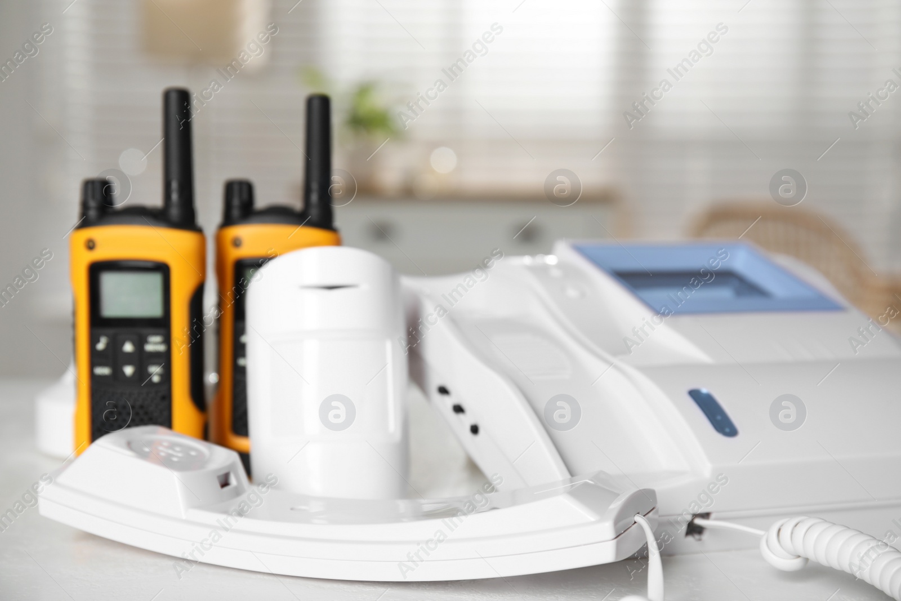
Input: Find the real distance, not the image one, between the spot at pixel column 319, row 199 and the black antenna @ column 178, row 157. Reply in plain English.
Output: Going straight from the spot at pixel column 319, row 199 to the black antenna @ column 178, row 157 covers 6 cm.
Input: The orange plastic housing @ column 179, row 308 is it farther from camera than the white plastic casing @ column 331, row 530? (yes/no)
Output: Yes.
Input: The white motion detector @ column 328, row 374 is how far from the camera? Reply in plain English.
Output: Measured from the camera, the white motion detector @ column 328, row 374 is 47 cm away.
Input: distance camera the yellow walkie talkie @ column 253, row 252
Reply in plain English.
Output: The distance from the camera to the yellow walkie talkie @ column 253, row 252 is 51 cm.
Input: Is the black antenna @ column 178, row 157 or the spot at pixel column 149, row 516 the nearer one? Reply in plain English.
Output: In the comparison between the black antenna @ column 178, row 157 and the spot at pixel column 149, row 516, the closer to the camera is the spot at pixel column 149, row 516.
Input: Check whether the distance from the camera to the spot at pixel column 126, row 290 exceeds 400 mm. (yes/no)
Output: Yes.
